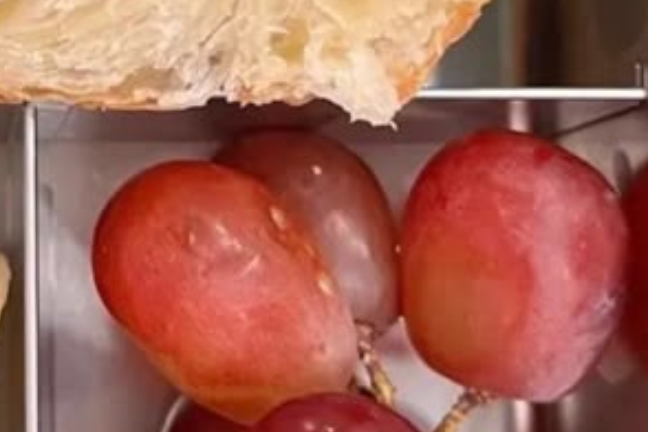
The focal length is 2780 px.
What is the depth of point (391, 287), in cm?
29.0
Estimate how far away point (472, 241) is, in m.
0.28
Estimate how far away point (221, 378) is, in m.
0.28
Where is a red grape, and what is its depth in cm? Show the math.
Position in the image: (512, 265)
Opposite edges: (499, 133), (525, 400)
Apparent size = sqrt((525 - 499)^2 + (400 - 133)^2) = 268 px
Actual size: about 2.7 cm
Depth = focal length * actual size / apparent size = 2780 * 2.7 / 268 = 28.0 cm
